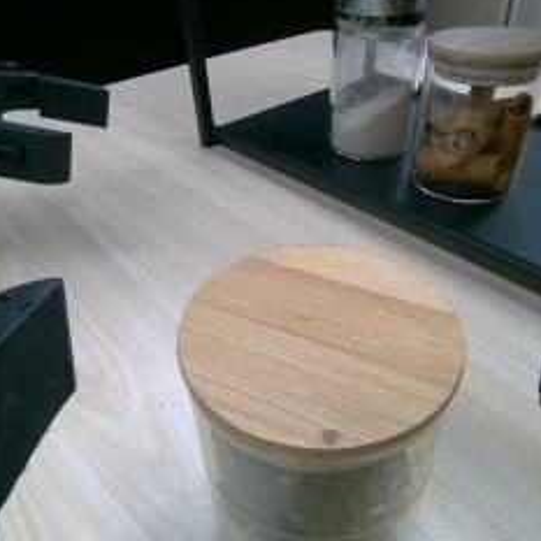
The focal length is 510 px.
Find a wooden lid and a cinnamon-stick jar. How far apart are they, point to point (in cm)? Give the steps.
Wooden lid: pixel (321, 349), depth ≈ 13.4 cm
Cinnamon-stick jar: pixel (488, 59), depth ≈ 28.8 cm
Difference across the image ≈ 18.1 cm
Depth difference = 28.8 - 13.4 = 15.4 cm
Total distance = sqrt(difference across the image^2 + depth difference^2) = sqrt(18.1^2 + 15.4^2) = 23.8 cm
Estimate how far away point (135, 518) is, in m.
0.197
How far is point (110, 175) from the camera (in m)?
0.436
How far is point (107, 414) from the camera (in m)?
0.238
